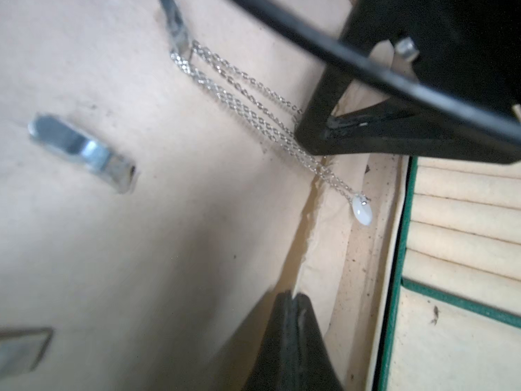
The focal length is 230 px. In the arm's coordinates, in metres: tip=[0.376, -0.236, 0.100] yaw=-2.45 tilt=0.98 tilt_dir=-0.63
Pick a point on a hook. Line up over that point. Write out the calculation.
Hook: pixel (175, 34)
Where the gripper would land: (325, 306)
Error right in the picture ~ -0.014 m
Error up in the picture ~ 0.073 m
Picture right, in the arm's axes = (cos(yaw), sin(yaw)) = (cos(-2.45), sin(-2.45)) = (-0.770, -0.638)
Picture up, in the arm's axes = (-sin(yaw), cos(yaw)) = (0.638, -0.770)
Move = error right * picture right + error up * picture up = -0.014 * (-0.770, -0.638) + 0.073 * (0.638, -0.770) = (0.057, -0.047) m
New position = tip + move = (0.376, -0.236) + (0.057, -0.047) = (0.433, -0.283) m
Length of the move = sqrt(0.057**2 + (-0.047)**2) = 0.074 m
Lined up before moving (within 0.02 m)? 0.074 >= 0.02, so no
